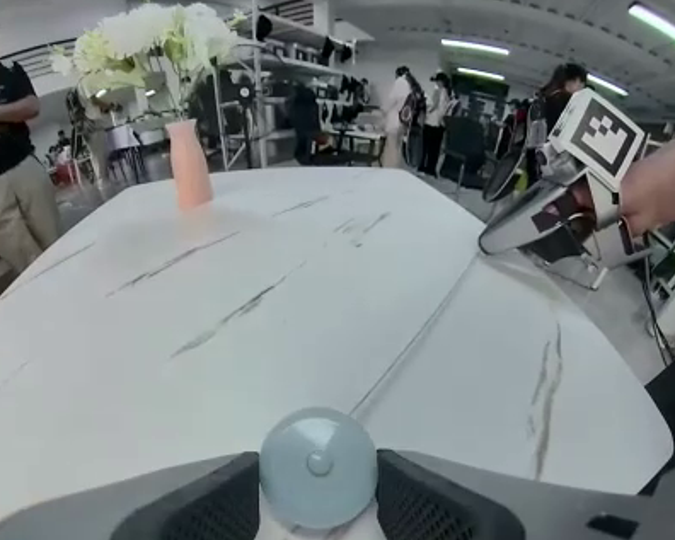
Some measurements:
Input: Need to know how much deeper the surface at [418, 147] is than the surface at [316, 438]. Report lengths in inches.
Output: 119 inches
Input: Need to know how much deeper the surface at [270, 266] is than the surface at [392, 520]. Report lengths in inches.
Output: 7 inches
Input: Need to know how much deeper the surface at [314, 193] is than the surface at [355, 508]. Report lengths in inches.
Output: 15 inches
Input: What's the z-distance of the surface at [273, 300] from the camera in inches?
Output: 8 inches
